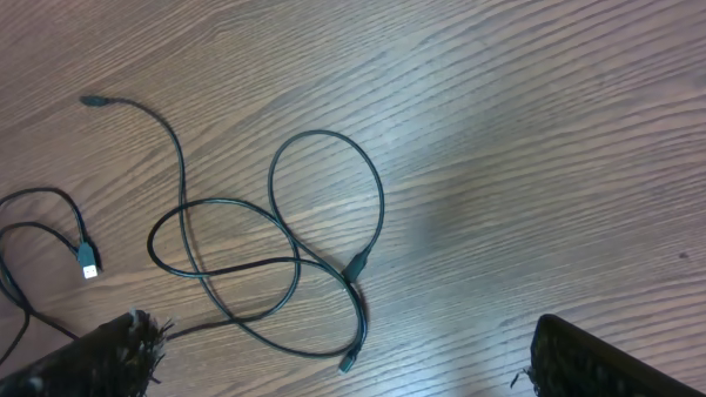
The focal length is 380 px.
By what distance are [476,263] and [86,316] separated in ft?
1.539

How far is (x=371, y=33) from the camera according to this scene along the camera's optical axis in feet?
1.180

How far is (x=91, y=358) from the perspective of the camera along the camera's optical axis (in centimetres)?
7.1

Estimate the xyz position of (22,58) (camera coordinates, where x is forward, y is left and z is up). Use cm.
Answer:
(43.3, 38.4, 16.3)

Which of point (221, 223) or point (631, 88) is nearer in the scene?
point (631, 88)

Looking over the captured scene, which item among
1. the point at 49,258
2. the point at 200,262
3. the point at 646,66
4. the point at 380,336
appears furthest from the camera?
the point at 49,258

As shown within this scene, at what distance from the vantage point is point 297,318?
16.36 inches

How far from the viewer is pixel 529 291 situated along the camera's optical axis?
14.46 inches

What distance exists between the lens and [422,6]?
0.348m

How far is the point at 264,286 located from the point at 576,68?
0.370 m

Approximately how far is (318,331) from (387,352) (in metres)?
0.076

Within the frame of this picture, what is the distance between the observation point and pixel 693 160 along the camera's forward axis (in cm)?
32.7

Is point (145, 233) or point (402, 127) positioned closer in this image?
point (402, 127)

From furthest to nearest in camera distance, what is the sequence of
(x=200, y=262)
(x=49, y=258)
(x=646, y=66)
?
(x=49, y=258)
(x=200, y=262)
(x=646, y=66)

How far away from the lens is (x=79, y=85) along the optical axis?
424mm

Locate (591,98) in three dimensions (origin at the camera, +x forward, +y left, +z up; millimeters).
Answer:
(334, -210, 88)

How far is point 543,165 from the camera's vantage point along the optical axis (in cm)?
34.9

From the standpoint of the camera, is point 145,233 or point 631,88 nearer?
point 631,88

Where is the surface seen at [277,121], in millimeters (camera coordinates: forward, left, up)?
(389, 77, 79)

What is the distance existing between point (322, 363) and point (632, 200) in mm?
344

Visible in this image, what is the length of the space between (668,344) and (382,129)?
33.0 centimetres

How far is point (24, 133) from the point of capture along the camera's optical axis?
44.7 cm

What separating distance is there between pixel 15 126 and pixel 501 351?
605mm
